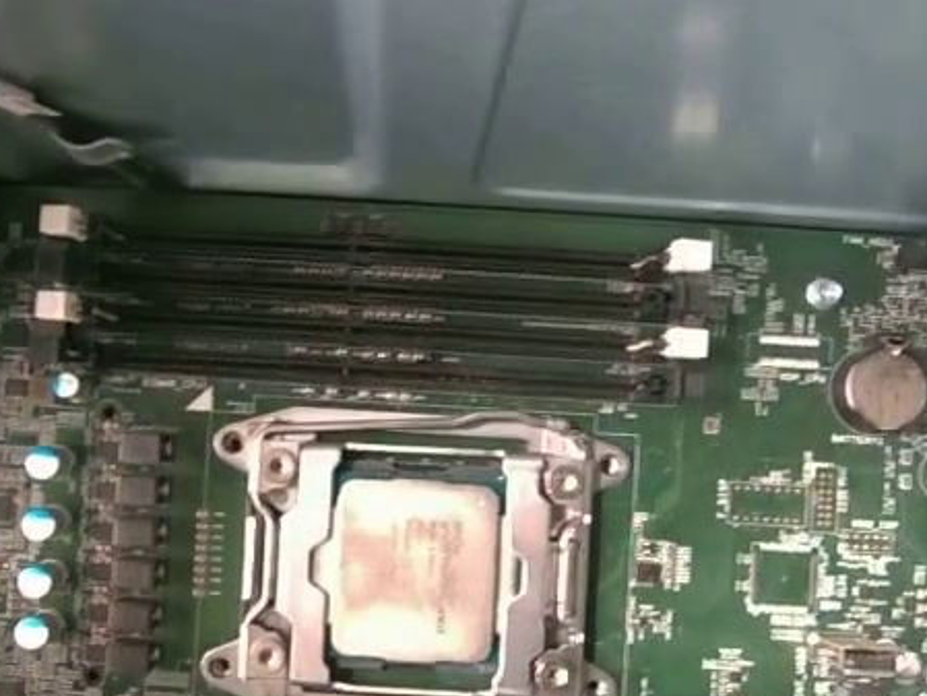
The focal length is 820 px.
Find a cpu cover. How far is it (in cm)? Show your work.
Pixel: (283, 575)
Edge pixels: (244, 552), (586, 577)
Size in pixels = sqrt((586 - 244)^2 + (577 - 552)^2) = 343 px
True size ≈ 8.3 cm
Depth = focal length * true size / size in pixels = 820 * 8.3 / 343 = 19.8 cm
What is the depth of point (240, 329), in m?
0.203
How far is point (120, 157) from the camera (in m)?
0.191
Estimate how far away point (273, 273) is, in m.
0.204
